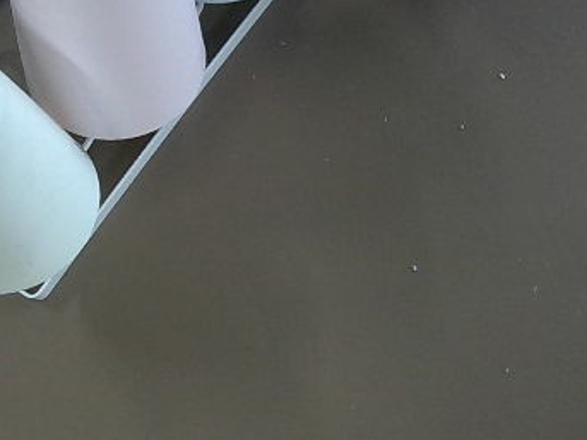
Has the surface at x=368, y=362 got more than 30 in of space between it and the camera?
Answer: no
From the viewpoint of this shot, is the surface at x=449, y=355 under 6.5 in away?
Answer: no
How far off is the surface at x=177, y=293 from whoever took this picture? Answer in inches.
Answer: 15.5 in
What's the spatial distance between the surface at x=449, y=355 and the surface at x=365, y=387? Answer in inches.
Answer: 1.7 in
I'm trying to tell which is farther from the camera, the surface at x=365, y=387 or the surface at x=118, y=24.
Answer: the surface at x=365, y=387
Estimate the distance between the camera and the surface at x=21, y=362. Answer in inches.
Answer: 15.1 in
